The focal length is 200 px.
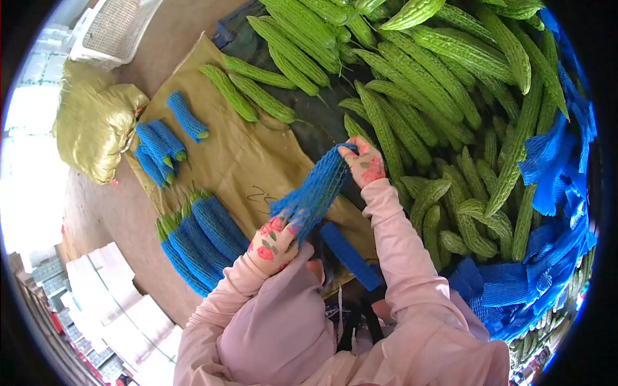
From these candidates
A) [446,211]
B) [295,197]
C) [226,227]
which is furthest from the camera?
[226,227]

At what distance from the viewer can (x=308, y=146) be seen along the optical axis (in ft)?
1.800

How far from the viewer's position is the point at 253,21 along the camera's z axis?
403 millimetres

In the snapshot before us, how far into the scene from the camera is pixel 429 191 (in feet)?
1.152

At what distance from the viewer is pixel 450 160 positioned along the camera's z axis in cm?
46.3

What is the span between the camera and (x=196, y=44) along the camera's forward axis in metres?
0.508

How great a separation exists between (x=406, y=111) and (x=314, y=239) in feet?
1.365

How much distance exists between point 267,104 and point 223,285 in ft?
1.522

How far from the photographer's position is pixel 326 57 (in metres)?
0.416

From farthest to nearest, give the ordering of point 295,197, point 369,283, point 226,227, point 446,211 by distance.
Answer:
point 226,227 > point 369,283 > point 446,211 > point 295,197

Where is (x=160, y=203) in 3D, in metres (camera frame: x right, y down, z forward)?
(-0.554, 0.067, 0.636)

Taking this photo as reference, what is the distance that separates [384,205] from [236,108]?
48.0 cm

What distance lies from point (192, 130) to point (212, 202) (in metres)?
0.243

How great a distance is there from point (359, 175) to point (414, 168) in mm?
269

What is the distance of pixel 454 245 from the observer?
1.100 ft

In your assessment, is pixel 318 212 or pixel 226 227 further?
pixel 226 227

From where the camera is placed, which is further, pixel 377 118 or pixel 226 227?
pixel 226 227

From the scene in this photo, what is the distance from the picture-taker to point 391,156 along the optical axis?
0.469m

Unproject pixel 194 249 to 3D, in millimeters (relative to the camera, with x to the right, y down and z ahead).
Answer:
(-312, 183, 498)

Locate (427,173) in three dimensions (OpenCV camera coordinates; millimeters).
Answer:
(386, -41, 513)

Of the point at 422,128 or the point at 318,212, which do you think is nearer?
the point at 318,212

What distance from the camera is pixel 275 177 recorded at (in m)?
0.553

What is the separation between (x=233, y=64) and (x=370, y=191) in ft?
1.676
